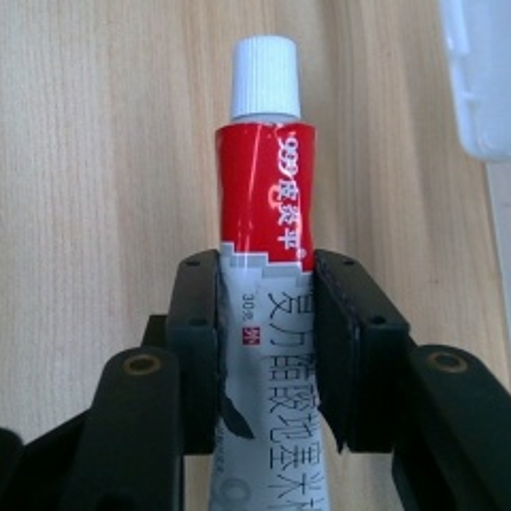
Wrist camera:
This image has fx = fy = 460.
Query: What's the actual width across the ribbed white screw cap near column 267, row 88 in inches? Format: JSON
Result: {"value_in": 0.5}
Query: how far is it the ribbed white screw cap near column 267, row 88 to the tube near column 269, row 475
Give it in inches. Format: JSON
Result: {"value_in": 3.1}
